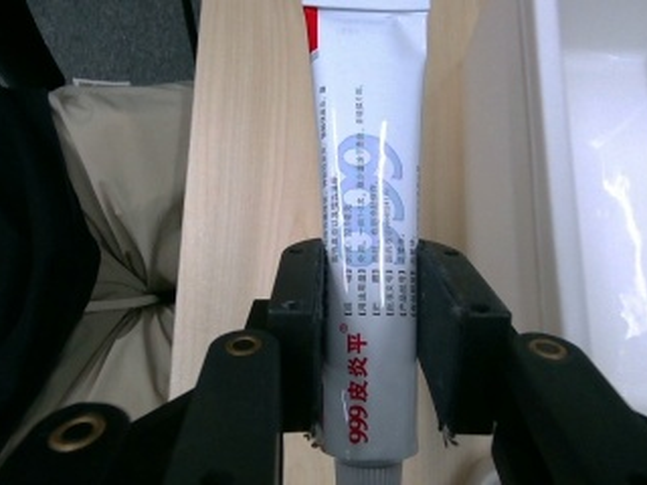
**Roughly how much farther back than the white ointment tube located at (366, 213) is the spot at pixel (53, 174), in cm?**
23.4

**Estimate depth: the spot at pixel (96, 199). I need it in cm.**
34.7

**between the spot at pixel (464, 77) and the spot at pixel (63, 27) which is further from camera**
spot at pixel (63, 27)

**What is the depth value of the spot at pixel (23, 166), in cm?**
31.6

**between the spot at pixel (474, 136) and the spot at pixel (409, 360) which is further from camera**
spot at pixel (474, 136)

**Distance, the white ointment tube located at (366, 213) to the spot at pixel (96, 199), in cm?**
31.9

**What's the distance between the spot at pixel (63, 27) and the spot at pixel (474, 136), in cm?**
120.4

